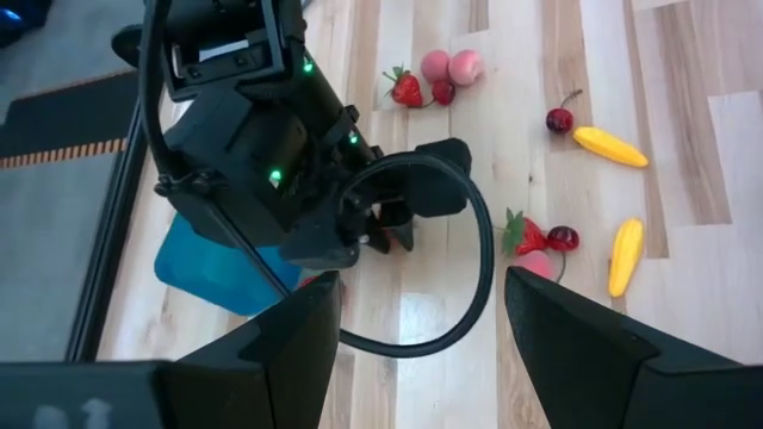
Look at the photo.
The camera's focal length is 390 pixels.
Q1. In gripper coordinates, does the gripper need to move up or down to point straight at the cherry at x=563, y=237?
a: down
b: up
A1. a

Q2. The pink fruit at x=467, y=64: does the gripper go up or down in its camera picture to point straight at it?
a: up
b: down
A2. a

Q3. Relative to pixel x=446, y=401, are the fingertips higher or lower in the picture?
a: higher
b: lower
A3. a

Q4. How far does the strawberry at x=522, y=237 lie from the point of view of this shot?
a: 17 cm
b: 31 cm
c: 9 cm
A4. b

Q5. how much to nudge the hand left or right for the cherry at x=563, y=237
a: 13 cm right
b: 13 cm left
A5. a

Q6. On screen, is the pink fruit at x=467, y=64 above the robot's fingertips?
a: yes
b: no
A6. a

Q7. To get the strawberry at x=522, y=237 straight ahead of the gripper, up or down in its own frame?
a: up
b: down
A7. b

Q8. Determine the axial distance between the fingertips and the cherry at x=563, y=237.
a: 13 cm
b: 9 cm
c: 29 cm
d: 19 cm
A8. d

